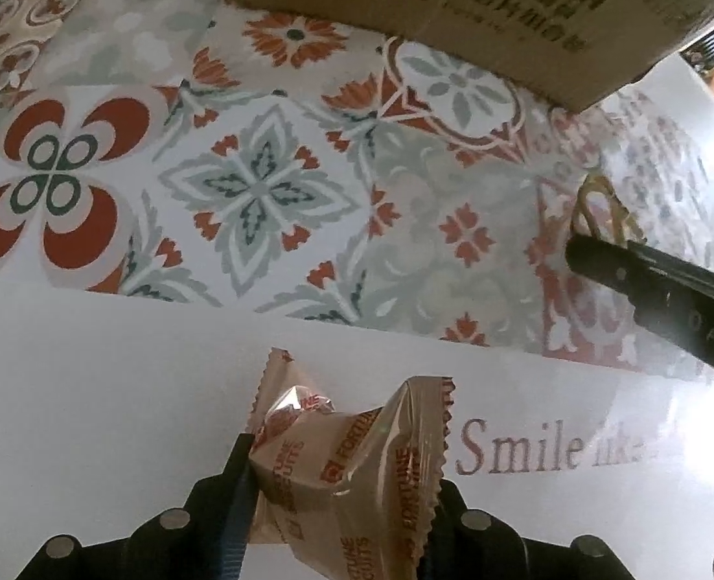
Tell me the distance from the viewpoint to the tablecloth at pixel (6, 398).
(A) 18.6 cm (B) 10.5 cm
Answer: (B)
what is distance of the spot at pixel (182, 17) to the camera
(A) 16.4 cm (B) 31.5 cm
Answer: (A)
Is the spot at pixel (169, 407) in excess of 9 cm from the lens?
(A) No (B) Yes
Answer: (B)
how far apart the crinkled brown fortune-biscuit packet at pixel (362, 424) and the tablecloth at pixel (6, 398)
(A) 13.7 cm (B) 8.6 cm (C) 21.9 cm (D) 35.0 cm
Answer: (A)
Quick one: depth of the crinkled brown fortune-biscuit packet at pixel (362, 424)?
(A) 2.7 cm (B) 4.9 cm (C) 9.1 cm
Answer: (C)
Is the distance from the camera to the spot at pixel (564, 178) smaller than the distance from the camera to the spot at pixel (191, 27)?
(A) Yes (B) No
Answer: (B)
